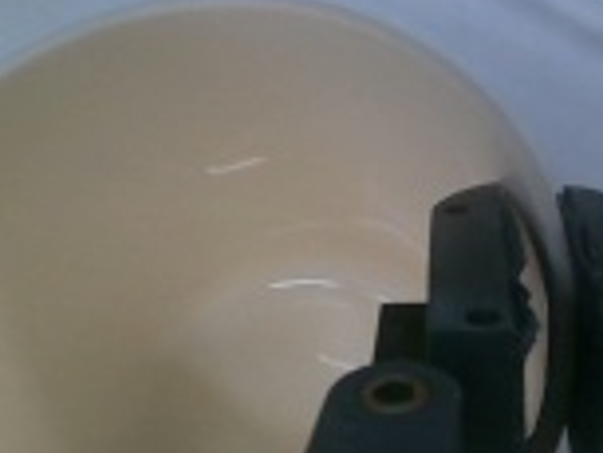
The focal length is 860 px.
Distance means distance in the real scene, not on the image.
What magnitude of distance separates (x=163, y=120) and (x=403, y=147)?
0.044 metres

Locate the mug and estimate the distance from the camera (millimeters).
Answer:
(135, 309), 179 millimeters

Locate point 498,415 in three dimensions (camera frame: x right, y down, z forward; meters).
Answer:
(0.018, 0.017, 0.076)

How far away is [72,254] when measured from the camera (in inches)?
6.51

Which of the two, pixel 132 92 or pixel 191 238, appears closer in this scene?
pixel 132 92

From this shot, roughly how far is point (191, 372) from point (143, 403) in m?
0.011

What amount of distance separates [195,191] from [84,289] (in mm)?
27

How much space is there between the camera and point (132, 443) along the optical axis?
0.175 metres

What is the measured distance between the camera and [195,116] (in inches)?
6.42

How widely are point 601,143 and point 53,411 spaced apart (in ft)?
0.471

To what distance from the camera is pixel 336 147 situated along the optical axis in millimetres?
166

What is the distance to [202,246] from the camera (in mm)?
182

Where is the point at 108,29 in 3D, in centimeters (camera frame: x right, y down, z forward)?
(-2.8, -3.0, 13.5)

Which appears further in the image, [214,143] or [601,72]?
[601,72]

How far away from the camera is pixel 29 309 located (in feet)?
0.515

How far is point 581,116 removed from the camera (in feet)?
0.725

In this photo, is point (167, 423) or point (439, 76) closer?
point (439, 76)

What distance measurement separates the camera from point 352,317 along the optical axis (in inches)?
7.12
